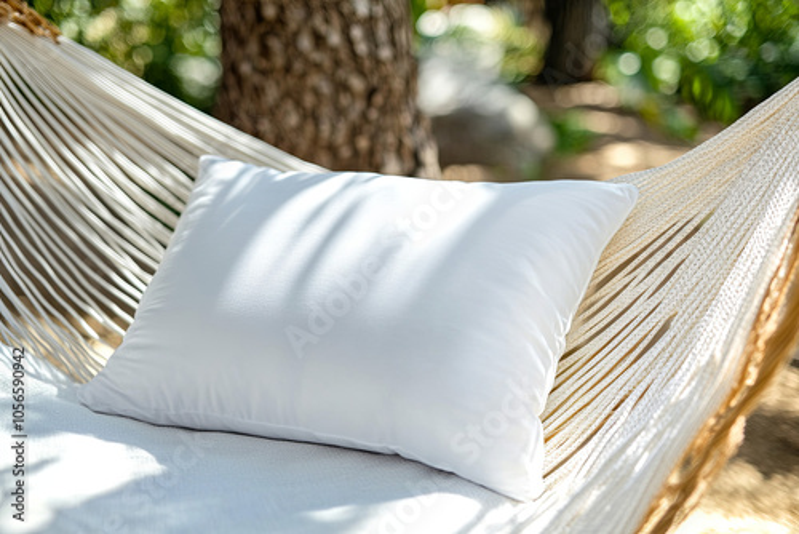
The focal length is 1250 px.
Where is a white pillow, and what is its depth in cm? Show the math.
Position in the image: (368, 315)
Endpoints: (128, 334), (579, 301)
Apparent span = √((579 - 128)² + (334 - 301)²) = 452 px
True span ≈ 58.9 cm
Distance from the camera = focal length × true span / apparent span = 1250 × 58.9 / 452 = 162.9 cm
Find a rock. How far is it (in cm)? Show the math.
Position in the image: (481, 117)
Endpoints: (419, 67), (539, 162)
Apparent span = √((539 - 419)² + (162 - 67)²) = 153 px
True span ≈ 49.8 cm
Distance from the camera = focal length × true span / apparent span = 1250 × 49.8 / 153 = 406.9 cm
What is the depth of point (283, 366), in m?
1.592
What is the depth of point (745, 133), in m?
1.789
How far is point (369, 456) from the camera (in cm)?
159.4
